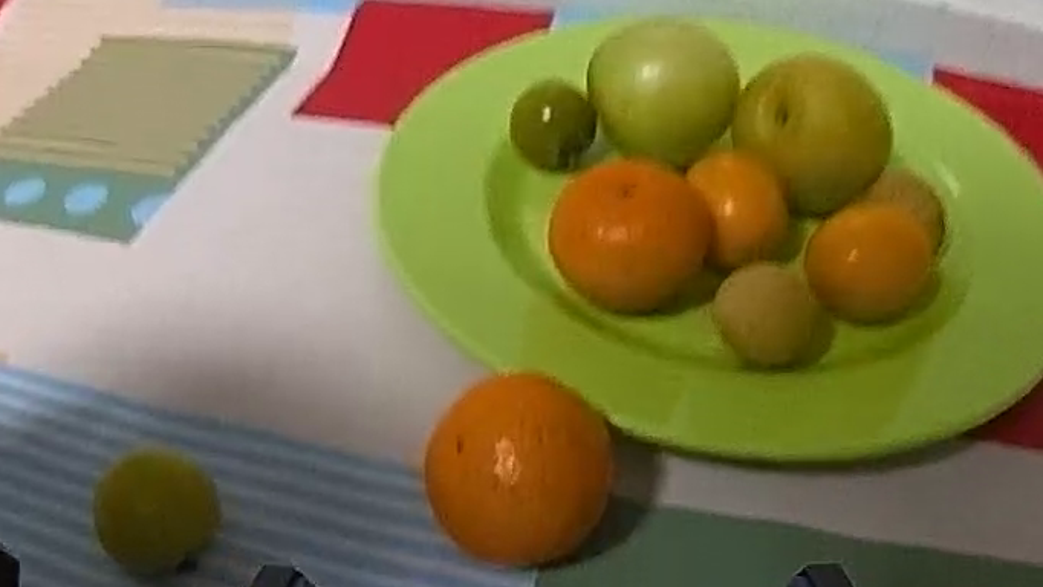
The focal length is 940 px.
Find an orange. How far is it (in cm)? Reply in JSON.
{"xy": [522, 451], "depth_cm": 18.3}
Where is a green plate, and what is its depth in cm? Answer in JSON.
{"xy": [462, 204], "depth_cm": 27.8}
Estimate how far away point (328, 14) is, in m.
0.385
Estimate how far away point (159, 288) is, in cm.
26.9
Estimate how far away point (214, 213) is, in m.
0.296
